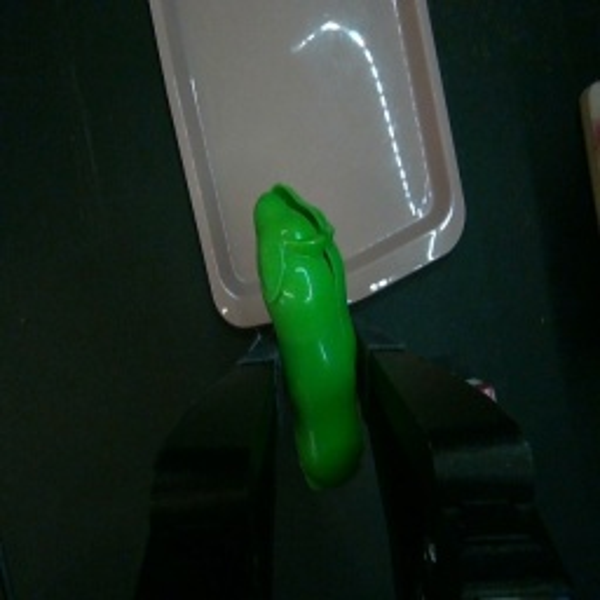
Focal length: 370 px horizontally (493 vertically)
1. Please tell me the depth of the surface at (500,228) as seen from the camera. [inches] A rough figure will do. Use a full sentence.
Relative to the camera, the surface at (500,228) sits at a depth of 9 in.
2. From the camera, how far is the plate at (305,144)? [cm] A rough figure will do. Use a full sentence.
The depth of the plate at (305,144) is 21 cm.
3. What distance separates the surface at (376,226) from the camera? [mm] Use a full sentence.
The surface at (376,226) sits 215 mm from the camera.
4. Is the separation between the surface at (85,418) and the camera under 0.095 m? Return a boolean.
False
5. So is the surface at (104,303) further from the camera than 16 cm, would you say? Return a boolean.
True
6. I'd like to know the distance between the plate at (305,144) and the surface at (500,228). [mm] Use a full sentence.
The straight-line distance between the plate at (305,144) and the surface at (500,228) is 121 mm.
